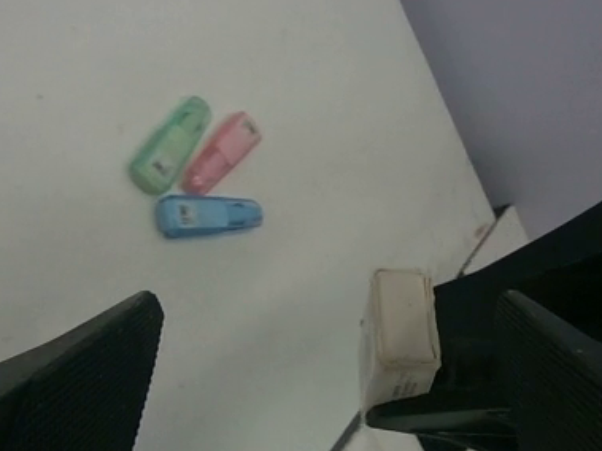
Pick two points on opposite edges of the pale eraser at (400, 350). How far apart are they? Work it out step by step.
Actual size ≈ 3.9 cm
Opposite edges: (400, 270), (400, 397)
Size in pixels = 397 - 270 = 127 px
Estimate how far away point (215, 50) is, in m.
0.465
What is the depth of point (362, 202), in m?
0.567
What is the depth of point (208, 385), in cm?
38.5
